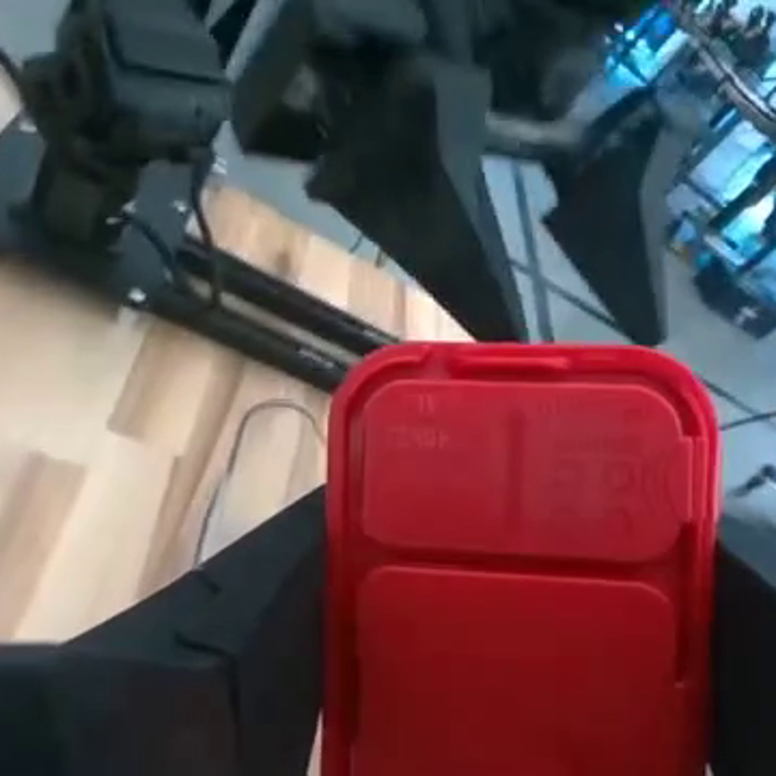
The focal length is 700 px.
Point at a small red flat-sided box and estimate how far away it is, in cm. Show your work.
Position in the image: (520, 565)
Endpoints: (329, 556), (714, 566)
Size in pixels = sqrt((714 - 329)^2 + (566 - 556)^2) = 385 px
Actual size: about 4.7 cm
Depth = focal length * actual size / size in pixels = 700 * 4.7 / 385 = 8.5 cm
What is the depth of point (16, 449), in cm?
36.0
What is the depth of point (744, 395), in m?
3.543
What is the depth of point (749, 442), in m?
3.212
